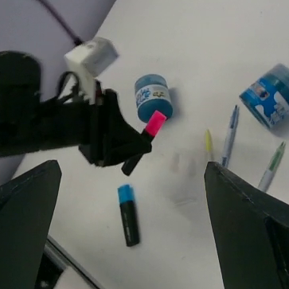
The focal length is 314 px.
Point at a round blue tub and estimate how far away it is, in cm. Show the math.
Position in the image: (153, 96)
Endpoints: (135, 101), (169, 94)
Apparent span = √((169 - 135)² + (101 - 94)²) = 35 px
Real span ≈ 6.1 cm
Depth = focal length · real span / apparent span = 314 · 6.1 / 35 = 54.7 cm
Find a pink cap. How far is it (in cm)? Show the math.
Position in the image: (150, 129)
Endpoints: (148, 134), (161, 113)
Apparent span = √((161 - 148)² + (134 - 113)²) = 25 px
Real span ≈ 3.4 cm
Depth = focal length · real span / apparent span = 314 · 3.4 / 25 = 42.7 cm
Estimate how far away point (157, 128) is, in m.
0.437
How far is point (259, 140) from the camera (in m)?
0.457
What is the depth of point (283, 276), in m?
0.066
